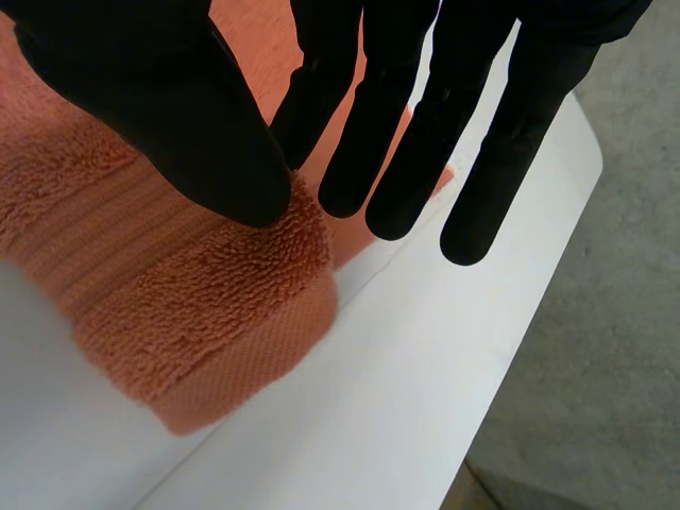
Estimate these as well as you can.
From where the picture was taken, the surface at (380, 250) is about 26.3cm away.
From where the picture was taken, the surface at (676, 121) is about 55.8cm away.
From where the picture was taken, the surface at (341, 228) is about 24.6cm away.
